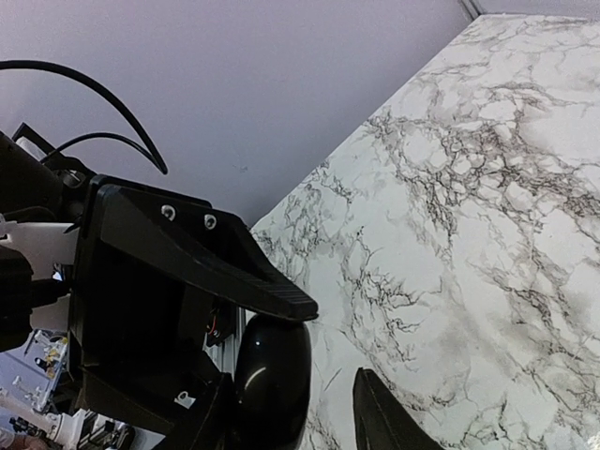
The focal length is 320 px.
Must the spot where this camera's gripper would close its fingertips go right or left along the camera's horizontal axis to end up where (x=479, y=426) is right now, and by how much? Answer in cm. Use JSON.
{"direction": "right", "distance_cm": 12.9}

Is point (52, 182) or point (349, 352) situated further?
point (349, 352)

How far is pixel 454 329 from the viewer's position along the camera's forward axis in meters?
0.232

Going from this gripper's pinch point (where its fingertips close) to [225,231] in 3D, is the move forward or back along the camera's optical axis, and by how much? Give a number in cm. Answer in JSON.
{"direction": "forward", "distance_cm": 4.3}

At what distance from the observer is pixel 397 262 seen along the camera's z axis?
0.326 metres

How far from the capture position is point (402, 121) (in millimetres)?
487

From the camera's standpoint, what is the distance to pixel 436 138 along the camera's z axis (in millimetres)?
396

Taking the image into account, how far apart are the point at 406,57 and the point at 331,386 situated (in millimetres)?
626

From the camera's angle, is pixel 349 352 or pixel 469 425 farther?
pixel 349 352

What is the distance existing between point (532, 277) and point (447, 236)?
0.103 m

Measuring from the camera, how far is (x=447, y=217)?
1.010ft

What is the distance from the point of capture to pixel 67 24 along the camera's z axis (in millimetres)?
456

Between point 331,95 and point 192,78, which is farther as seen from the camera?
point 331,95

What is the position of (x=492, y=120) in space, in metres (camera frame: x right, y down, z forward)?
(0.246, -0.125, 0.330)

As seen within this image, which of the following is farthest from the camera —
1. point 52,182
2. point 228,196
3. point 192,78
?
point 228,196

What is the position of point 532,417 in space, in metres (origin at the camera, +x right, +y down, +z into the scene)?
(0.157, 0.127, 0.143)

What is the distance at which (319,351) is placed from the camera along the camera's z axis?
0.329m

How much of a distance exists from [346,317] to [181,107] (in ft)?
1.649

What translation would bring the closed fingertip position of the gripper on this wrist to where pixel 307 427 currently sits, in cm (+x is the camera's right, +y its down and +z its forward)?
(1.4, 14.8, 17.8)

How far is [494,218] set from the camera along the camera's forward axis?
261 millimetres

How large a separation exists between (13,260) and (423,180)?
1.281 ft

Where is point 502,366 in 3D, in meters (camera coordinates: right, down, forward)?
(0.152, 0.103, 0.182)

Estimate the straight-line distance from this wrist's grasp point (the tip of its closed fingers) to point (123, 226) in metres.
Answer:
0.078

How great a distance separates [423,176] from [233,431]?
1.199ft

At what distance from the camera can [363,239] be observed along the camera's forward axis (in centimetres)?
39.1

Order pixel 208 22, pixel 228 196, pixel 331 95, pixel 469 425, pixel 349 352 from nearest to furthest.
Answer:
1. pixel 469 425
2. pixel 349 352
3. pixel 208 22
4. pixel 331 95
5. pixel 228 196

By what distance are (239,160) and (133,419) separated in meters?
0.607
